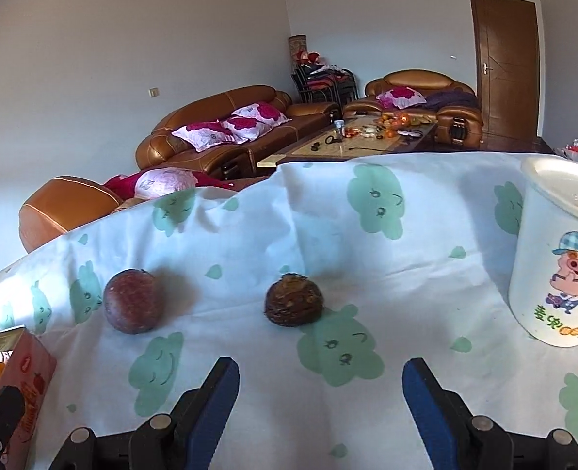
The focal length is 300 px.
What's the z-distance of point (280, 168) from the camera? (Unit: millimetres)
255 millimetres.
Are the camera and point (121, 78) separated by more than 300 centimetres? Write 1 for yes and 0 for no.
0
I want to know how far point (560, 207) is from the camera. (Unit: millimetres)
95 millimetres.
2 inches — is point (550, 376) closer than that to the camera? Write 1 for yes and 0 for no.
0
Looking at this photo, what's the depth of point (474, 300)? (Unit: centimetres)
17.0 centimetres.
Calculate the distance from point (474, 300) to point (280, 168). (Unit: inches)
7.3 inches.
